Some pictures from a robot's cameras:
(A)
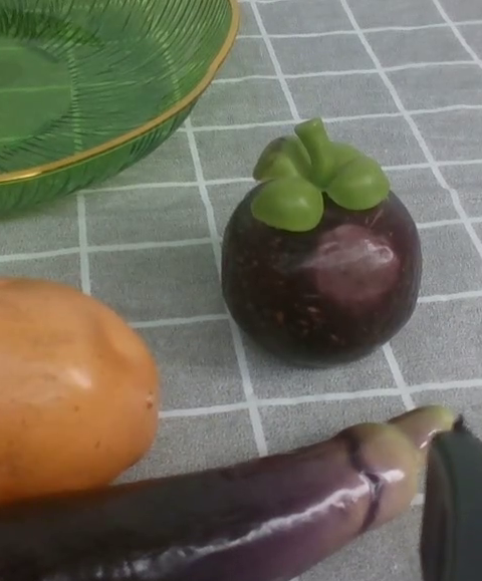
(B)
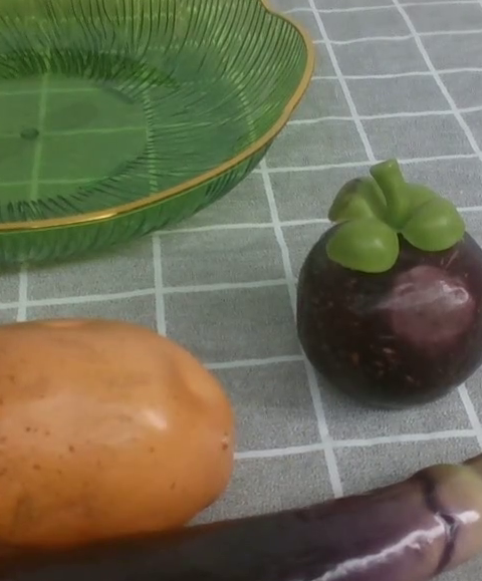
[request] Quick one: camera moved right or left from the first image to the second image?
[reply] left
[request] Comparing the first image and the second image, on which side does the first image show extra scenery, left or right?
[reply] right
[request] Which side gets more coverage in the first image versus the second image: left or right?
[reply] right
